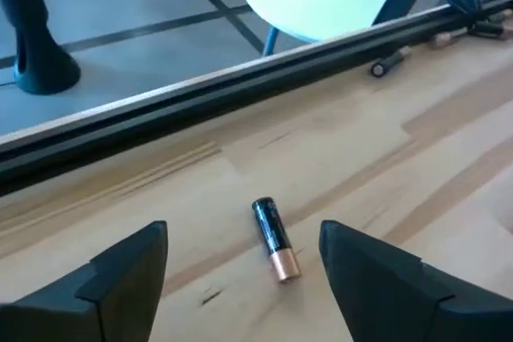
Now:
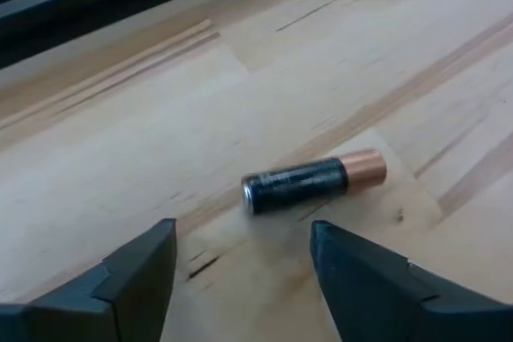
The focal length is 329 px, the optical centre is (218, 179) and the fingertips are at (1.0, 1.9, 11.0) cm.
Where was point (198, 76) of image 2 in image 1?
[209, 176]
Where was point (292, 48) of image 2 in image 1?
[268, 159]
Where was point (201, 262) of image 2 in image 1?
[209, 294]
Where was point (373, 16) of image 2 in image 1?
[318, 143]
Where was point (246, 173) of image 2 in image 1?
[242, 238]
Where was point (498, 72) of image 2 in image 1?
[395, 180]
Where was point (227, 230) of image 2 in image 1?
[228, 273]
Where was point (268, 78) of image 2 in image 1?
[252, 178]
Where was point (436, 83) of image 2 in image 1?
[357, 186]
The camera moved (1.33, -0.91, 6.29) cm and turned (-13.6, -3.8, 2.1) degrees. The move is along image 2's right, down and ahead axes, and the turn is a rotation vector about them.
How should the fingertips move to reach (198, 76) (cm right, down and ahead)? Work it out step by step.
In image 1: (209, 176)
Lens distortion: small
Corrected for the turn = (209, 176) rotated by (13.6, 3.8, -2.1) degrees = (229, 96)
Shift in x = 229 - 198 = 31 px
Pixels from centre = 229 - 218 = 11 px
Depth = (focal length * move right - pixels from centre * move ahead) / shift = (329 * 1.33 - 11 * 6.29) / 31 = (437.57 - 69.19) / 31 = 368.38 / 31 = 11.9 cm
Right of the camera = (x - centre x) * depth / focal length = (198 - 218) * 11.9 / 329 = -0.7 cm
Down from the camera = (y - centre y) * depth / focal length = (76 - 179) * 11.9 / 329 = -3.7 cm
From the fingertips = (right, down, depth) - fingertips = (-0.7, -3.7, 11.9) - (1.0, 1.9, 11.0) = (-1.7, -5.6, 0.9) cm
If I closed now, would that point be between the fingertips? no
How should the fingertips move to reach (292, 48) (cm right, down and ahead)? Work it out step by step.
In image 1: (268, 159)
Lens distortion: small
Corrected for the turn = (268, 159) rotated by (13.6, 3.8, -2.1) degrees = (291, 75)
Shift in y = 75 - 48 = 27 px
Pixels from centre = 75 - 179 = -104 px
Depth = (focal length * move down - pixels from centre * move ahead) / shift = (329 * (-0.91) - (-104) * 6.29) / 27 = (-299.39 - (-654.16)) / 27 = 354.77 / 27 = 13.1 cm
Right of the camera = (x - centre x) * depth / focal length = (292 - 218) * 13.1 / 329 = 2.9 cm
Down from the camera = (y - centre y) * depth / focal length = (48 - 179) * 13.1 / 329 = -5.2 cm
From the fingertips = (right, down, depth) - fingertips = (2.9, -5.2, 13.1) - (1.0, 1.9, 11.0) = (1.9, -7.1, 2.1) cm
If I closed now, would that point be between the fingertips? no
